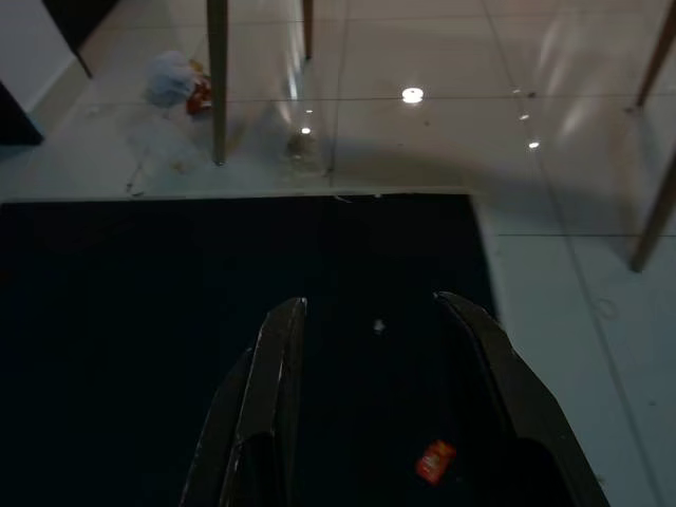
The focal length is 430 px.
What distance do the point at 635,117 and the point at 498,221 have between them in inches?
21.67

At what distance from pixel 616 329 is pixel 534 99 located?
2.315ft

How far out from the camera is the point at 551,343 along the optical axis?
802 millimetres

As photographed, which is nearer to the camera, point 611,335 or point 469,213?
point 611,335

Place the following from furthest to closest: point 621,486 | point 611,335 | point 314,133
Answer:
point 314,133 > point 611,335 > point 621,486

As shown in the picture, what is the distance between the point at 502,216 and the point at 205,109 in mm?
896

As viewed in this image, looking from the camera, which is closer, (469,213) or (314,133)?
(469,213)

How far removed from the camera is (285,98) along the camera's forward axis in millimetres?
1297

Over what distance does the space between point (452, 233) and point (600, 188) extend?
385 mm

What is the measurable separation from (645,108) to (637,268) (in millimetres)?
554

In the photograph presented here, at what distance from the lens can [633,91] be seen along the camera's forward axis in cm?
120.4

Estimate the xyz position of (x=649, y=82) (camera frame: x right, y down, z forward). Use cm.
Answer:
(81.1, -43.2, 111.7)

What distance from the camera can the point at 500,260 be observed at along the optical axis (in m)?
0.902

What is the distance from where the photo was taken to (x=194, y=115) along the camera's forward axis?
4.157 ft

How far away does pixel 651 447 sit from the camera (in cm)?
69.6

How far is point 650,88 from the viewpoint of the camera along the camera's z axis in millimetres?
1129

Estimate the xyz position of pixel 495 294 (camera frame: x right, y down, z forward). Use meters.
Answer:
(0.315, 0.091, 0.854)

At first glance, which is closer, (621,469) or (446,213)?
(621,469)

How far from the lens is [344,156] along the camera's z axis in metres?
1.123

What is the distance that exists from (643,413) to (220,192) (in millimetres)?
974

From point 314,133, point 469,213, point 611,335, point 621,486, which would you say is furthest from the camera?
point 314,133

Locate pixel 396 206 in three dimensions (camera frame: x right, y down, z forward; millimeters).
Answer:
(136, -97, 994)

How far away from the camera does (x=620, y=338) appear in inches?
31.50
